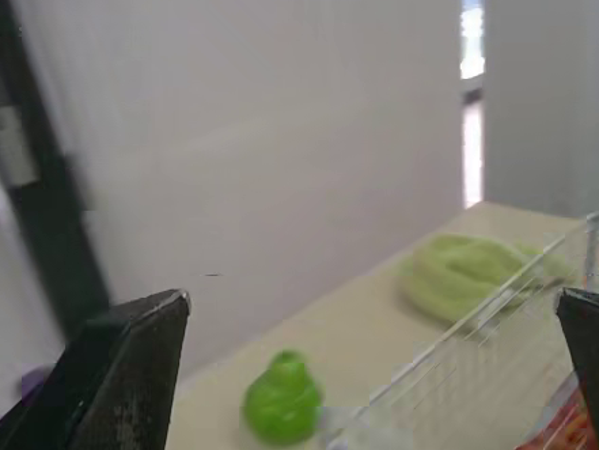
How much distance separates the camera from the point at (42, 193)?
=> The depth is 570mm.
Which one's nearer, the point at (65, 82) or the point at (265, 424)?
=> The nearer one is the point at (265, 424).
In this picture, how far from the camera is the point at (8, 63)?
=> I'd say 522mm.
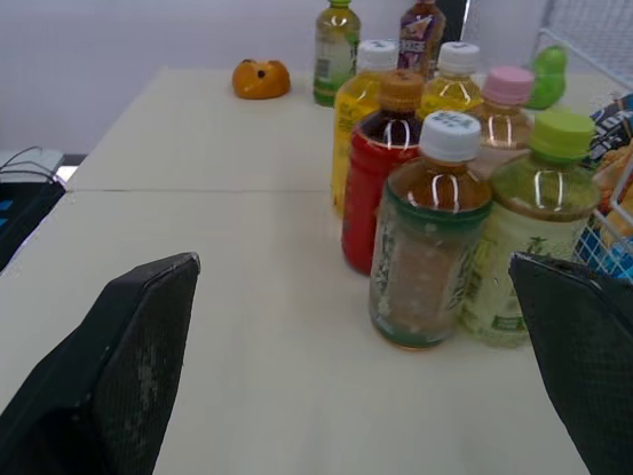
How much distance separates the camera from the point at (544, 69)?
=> The depth is 600mm.
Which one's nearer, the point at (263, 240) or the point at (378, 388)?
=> The nearer one is the point at (378, 388).
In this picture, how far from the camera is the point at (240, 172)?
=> I'd say 489mm.
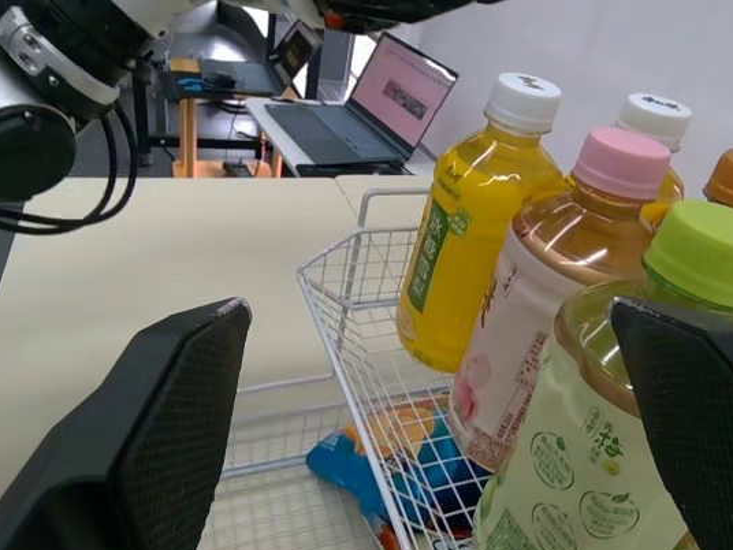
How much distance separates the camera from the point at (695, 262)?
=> The depth is 126mm.
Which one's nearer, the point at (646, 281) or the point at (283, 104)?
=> The nearer one is the point at (646, 281).
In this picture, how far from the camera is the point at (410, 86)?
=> I'd say 1184mm.
